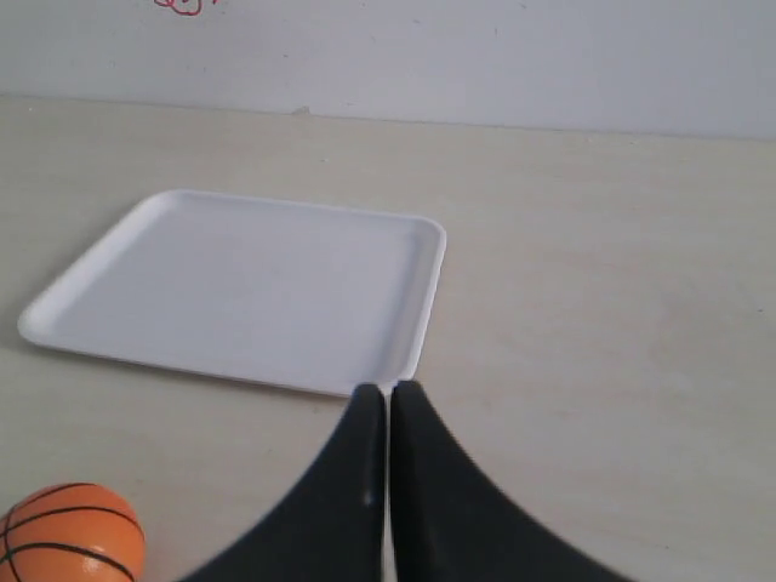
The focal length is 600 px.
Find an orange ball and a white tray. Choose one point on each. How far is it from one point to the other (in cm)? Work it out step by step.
Orange ball: pixel (74, 532), depth: about 23.5 cm
White tray: pixel (281, 294), depth: about 41.7 cm
Difference in the image plane: about 9.8 cm
Depth difference = 41.7 - 23.5 = 18.2 cm
Total distance = sqrt(difference in the image plane^2 + depth difference^2) = sqrt(9.8^2 + 18.2^2) = 20.7 cm
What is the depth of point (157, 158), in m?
0.591
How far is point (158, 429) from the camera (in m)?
0.325
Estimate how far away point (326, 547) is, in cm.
6.5
